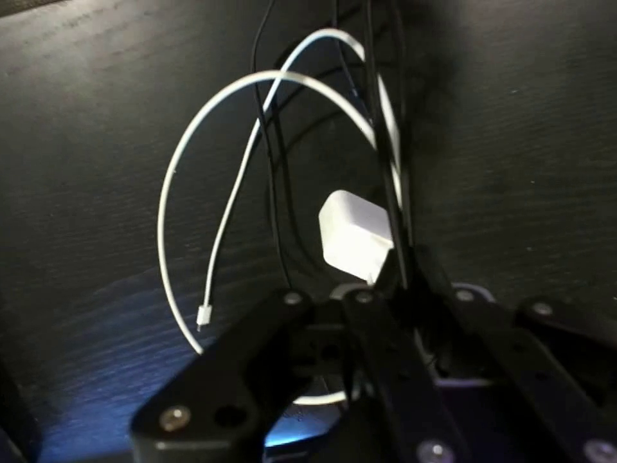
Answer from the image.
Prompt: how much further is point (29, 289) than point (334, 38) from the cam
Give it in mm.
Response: 60

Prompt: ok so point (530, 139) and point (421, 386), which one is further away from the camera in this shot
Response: point (530, 139)

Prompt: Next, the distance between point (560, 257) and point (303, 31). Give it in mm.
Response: 262

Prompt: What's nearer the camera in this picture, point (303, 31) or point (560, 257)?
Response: point (303, 31)

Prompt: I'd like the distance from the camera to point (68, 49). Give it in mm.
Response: 309

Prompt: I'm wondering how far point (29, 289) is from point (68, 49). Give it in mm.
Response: 183

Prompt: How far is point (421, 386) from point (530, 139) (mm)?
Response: 303

